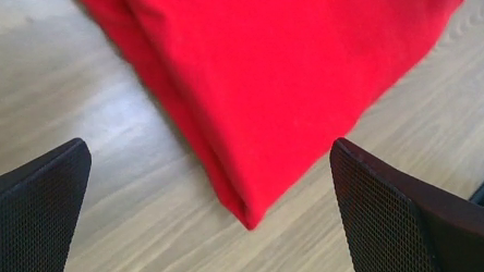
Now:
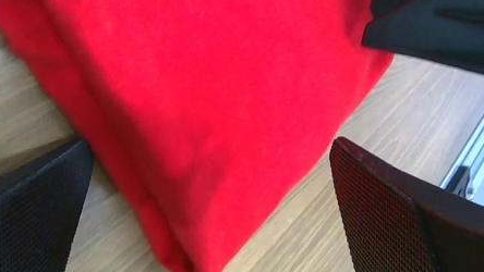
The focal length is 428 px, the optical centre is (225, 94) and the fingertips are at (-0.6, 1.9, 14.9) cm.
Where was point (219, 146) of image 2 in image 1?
[260, 119]
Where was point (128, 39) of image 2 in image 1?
[193, 49]
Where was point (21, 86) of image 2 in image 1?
[130, 79]
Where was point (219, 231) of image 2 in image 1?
[262, 180]
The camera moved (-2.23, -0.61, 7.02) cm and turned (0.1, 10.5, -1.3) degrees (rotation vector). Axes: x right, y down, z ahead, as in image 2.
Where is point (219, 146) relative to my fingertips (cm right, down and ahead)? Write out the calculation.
Match in image 1: (260, 119)
Lens distortion: small
Without the rotation = (260, 119) rotated by (-0.1, -10.5, 1.3) degrees = (181, 120)
Shift in x = 181 - 219 = -38 px
Pixels from centre = 181 - 225 = -44 px
Depth = (focal length * move right - pixels from centre * move ahead) / shift = (428 * (-2.23) - (-44) * 7.02) / (-38) = (-954.44 - (-308.88)) / (-38) = -645.56 / (-38) = 17.0 cm
Right of the camera = (x - centre x) * depth / focal length = (219 - 225) * 17.0 / 428 = -0.2 cm
Down from the camera = (y - centre y) * depth / focal length = (146 - 94) * 17.0 / 428 = 2.1 cm
From the fingertips = (right, down, depth) - fingertips = (-0.2, 2.1, 17.0) - (-0.6, 1.9, 14.9) = (0.4, 0.2, 2.1) cm
If I closed now, would that point be between the fingertips? maybe
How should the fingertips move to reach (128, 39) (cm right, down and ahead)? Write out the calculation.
Match in image 1: (193, 49)
Lens distortion: small, but the shift is too small to rely on once the turn is undone
Depth ≈ 13.9 cm
Right of the camera = (x - centre x) * depth / focal length = (128 - 225) * 13.9 / 428 = -3.2 cm
Down from the camera = (y - centre y) * depth / focal length = (39 - 94) * 13.9 / 428 = -1.8 cm
From the fingertips = (right, down, depth) - fingertips = (-3.2, -1.8, 13.9) - (-0.6, 1.9, 14.9) = (-2.6, -3.7, -1.0) cm
If I closed now, would that point be between the fingertips? no
